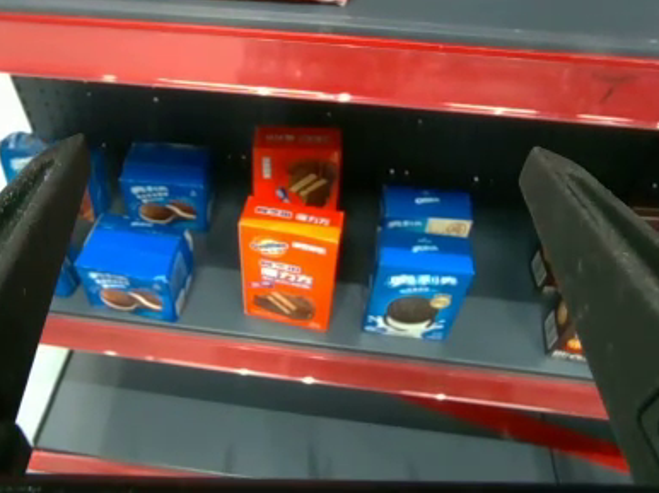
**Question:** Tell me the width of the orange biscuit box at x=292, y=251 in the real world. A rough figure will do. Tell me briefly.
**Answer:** Approximately 10 centimetres.

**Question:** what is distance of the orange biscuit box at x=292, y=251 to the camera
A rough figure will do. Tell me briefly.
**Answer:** 58 centimetres.

